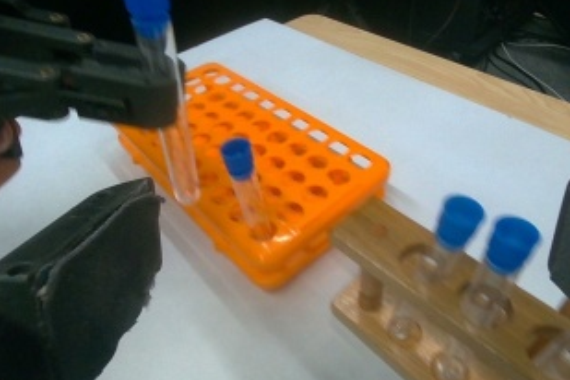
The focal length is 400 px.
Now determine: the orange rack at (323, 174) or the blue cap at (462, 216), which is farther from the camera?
the orange rack
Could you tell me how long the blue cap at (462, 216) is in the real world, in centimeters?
2.3 centimeters
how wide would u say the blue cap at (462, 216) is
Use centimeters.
1.4 centimeters
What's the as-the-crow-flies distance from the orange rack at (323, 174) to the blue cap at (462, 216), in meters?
0.143 meters
